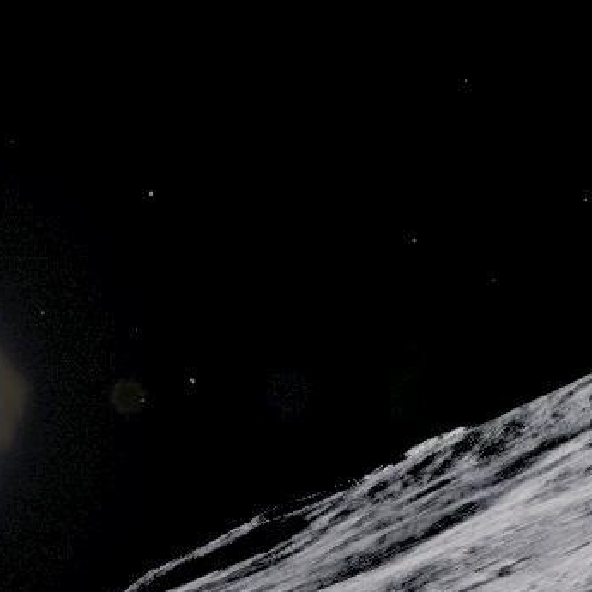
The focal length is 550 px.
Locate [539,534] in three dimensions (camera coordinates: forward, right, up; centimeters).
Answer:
(2715, 1142, -1178)

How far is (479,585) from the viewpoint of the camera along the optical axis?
69.0 feet

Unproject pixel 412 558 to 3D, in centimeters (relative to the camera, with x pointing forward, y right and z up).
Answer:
(3977, 840, -1973)

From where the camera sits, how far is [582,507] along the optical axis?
3102cm

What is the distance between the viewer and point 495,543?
98.5ft

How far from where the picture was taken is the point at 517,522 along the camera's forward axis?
36.1 metres

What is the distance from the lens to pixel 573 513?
97.1ft

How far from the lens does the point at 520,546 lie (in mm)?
25871

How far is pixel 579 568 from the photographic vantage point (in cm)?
1823

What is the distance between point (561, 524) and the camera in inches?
1089

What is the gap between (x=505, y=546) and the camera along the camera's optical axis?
90.1 ft
